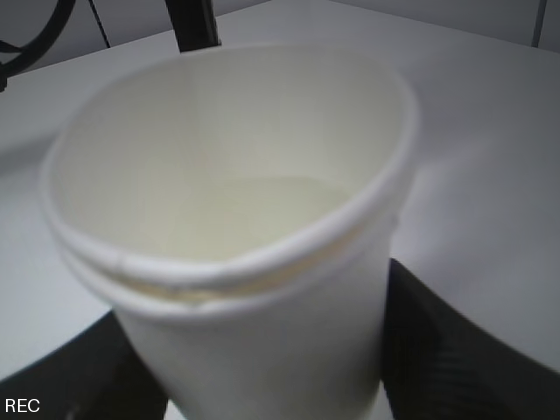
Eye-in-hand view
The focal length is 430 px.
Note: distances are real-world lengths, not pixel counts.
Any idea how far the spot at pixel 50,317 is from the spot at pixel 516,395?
22.2 cm
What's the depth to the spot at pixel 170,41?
62.2 cm
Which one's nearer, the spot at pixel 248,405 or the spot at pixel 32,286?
The spot at pixel 248,405
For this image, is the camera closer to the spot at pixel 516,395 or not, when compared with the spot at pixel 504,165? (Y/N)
Y
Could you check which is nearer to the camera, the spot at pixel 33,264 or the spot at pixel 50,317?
The spot at pixel 50,317
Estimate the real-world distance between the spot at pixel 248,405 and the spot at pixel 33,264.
23.0 cm
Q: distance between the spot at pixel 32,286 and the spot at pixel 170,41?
46.7 cm
